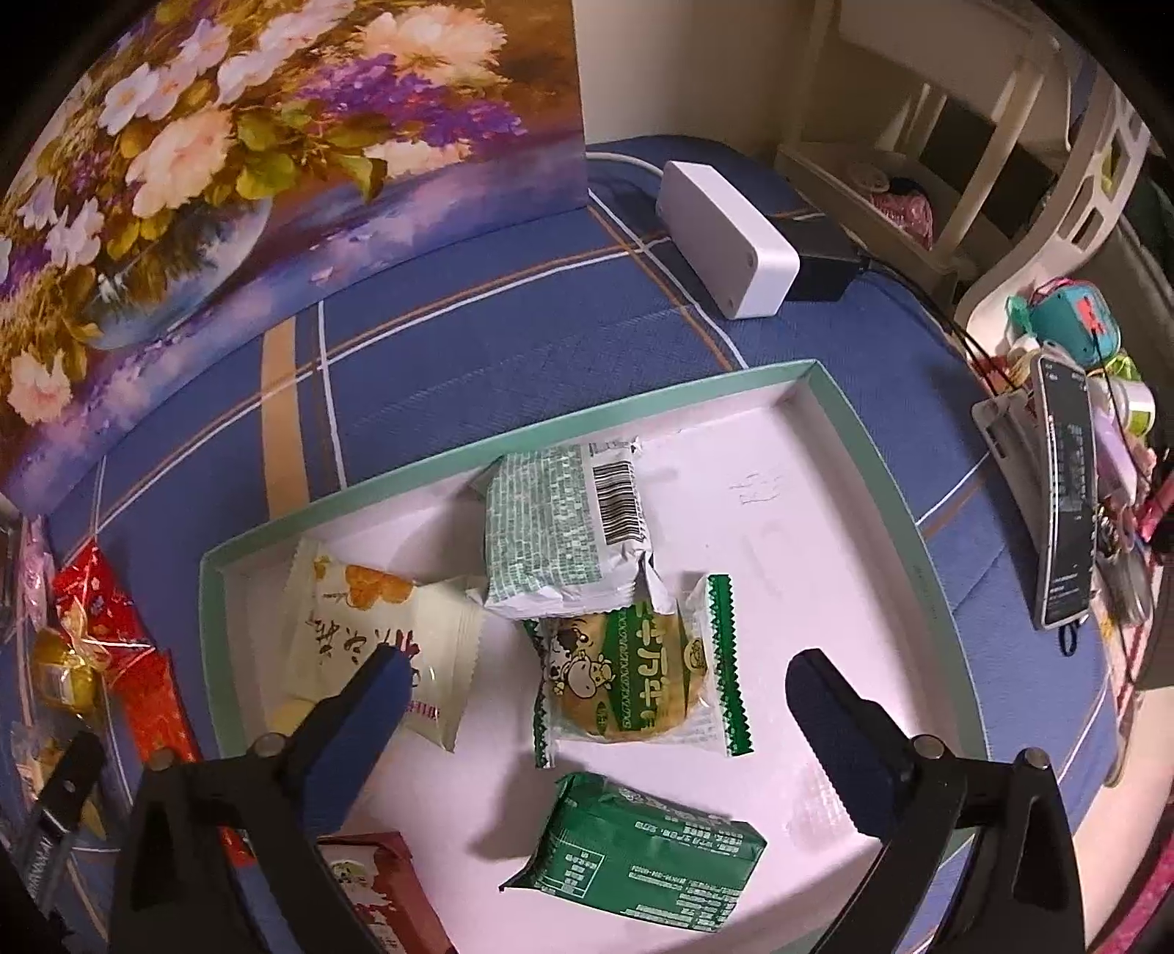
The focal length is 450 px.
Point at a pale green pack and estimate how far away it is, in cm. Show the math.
Pixel: (565, 535)
Opposite edges: (484, 535), (646, 525)
Size in pixels = √((646 − 484)² + (535 − 525)²) = 162 px
True size ≈ 5.2 cm
Distance from the camera = focal length × true size / size in pixels = 450 × 5.2 / 162 = 14.4 cm
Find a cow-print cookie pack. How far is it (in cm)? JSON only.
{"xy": [630, 674], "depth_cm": 13.9}
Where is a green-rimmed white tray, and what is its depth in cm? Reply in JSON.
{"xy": [843, 470], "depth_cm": 18.3}
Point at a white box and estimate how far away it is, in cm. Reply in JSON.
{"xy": [726, 235], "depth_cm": 19.8}
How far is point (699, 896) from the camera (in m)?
0.107
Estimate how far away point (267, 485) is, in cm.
18.7
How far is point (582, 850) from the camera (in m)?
0.115
